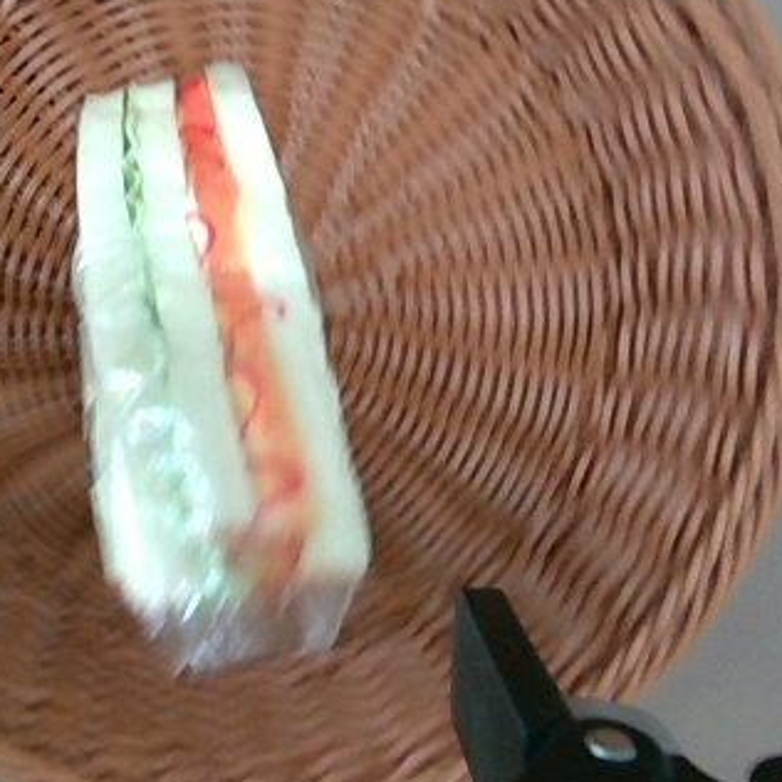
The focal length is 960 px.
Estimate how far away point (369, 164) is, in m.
0.288
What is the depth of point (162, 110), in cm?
26.7
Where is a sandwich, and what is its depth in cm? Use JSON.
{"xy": [206, 369], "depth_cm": 23.1}
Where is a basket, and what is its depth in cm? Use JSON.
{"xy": [565, 231], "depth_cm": 28.6}
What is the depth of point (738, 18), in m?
0.243
